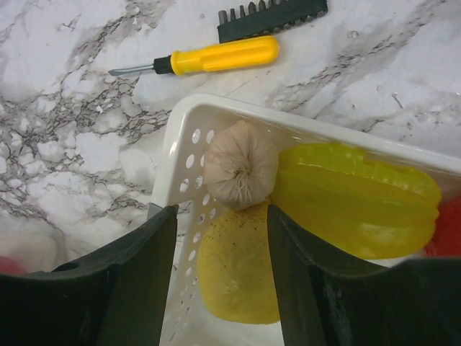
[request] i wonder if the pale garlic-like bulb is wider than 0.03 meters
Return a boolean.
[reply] True
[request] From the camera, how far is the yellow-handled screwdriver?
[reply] Roughly 0.194 meters.
